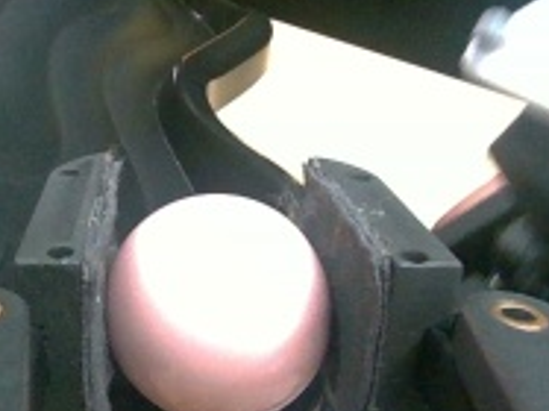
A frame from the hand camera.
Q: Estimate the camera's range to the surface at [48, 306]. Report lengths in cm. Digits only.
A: 7
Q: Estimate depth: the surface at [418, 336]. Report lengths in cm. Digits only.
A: 8
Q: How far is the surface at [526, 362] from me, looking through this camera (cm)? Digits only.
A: 7
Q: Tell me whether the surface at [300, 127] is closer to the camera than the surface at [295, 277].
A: nope
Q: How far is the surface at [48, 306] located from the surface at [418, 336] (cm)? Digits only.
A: 4
